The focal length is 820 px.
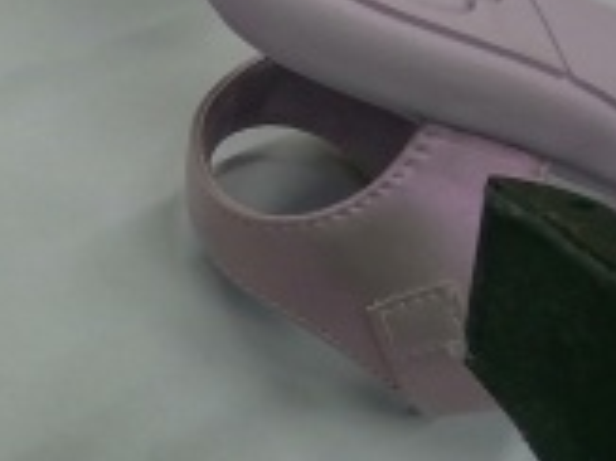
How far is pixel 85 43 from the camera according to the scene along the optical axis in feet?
0.651

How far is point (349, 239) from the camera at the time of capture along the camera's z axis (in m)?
0.132

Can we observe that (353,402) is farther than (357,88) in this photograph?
Yes

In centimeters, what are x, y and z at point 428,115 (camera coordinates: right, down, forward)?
(1.7, -1.7, 12.9)

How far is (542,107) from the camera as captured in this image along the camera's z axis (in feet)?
0.425

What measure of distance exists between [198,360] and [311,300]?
2.9cm

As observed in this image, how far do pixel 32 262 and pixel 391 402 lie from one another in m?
0.073

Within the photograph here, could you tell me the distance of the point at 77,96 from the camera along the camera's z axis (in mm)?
186

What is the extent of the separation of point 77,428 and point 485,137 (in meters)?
0.081

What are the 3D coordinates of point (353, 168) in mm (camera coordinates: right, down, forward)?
(10, -15, 198)

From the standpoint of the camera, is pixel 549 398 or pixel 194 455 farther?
pixel 194 455

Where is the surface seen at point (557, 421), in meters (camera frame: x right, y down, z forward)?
(0.024, 0.019, 0.091)

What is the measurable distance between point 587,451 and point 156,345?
8.4 centimetres

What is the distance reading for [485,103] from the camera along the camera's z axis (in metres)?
0.128

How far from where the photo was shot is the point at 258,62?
0.172 meters

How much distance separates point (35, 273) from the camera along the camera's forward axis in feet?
0.504

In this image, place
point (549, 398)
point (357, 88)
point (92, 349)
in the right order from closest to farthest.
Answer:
point (549, 398) < point (357, 88) < point (92, 349)

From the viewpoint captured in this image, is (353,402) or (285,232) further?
(353,402)

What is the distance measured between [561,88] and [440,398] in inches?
2.05

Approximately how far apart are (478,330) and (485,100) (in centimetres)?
4.0

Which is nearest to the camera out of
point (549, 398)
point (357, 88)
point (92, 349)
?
point (549, 398)

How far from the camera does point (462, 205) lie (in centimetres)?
13.2

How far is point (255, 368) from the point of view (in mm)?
157
